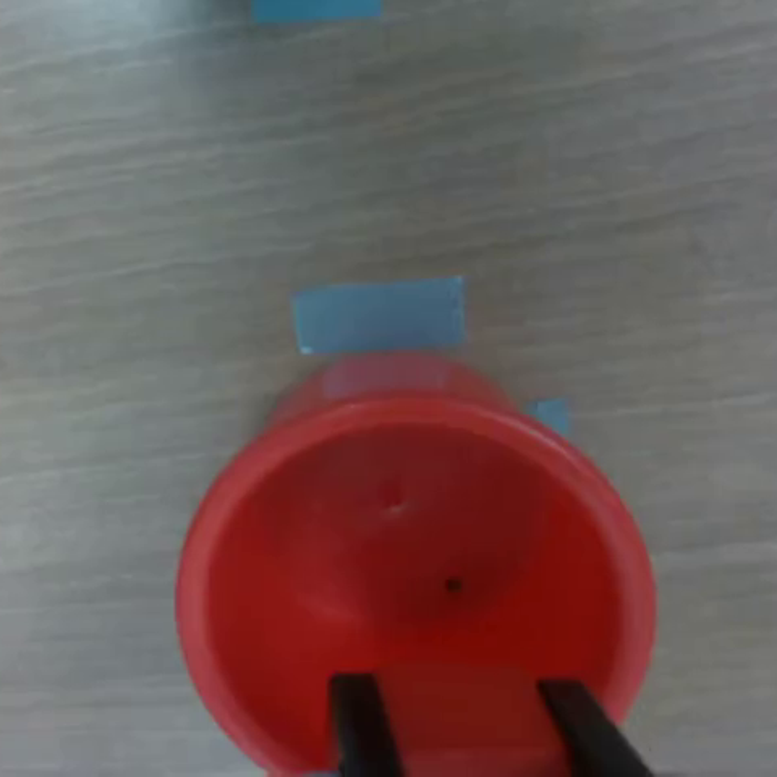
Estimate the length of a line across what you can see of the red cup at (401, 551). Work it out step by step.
True span: about 8.9 cm
Endpoints: (177, 590), (628, 513)
Span in the image = sqrt((628 - 177)^2 + (590 - 513)^2) = 458 px
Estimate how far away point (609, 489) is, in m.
0.188
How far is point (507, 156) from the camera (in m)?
0.246
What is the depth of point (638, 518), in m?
0.268
